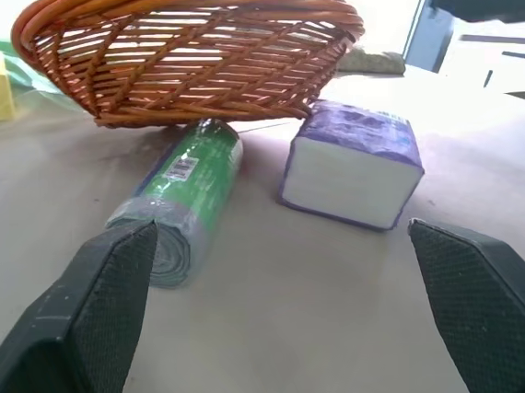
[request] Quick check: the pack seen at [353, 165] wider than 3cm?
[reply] yes
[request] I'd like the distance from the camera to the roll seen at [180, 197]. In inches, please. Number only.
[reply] 7.2
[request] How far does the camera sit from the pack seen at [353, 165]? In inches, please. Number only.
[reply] 9.5
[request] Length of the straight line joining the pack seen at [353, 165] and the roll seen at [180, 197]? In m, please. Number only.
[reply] 0.122
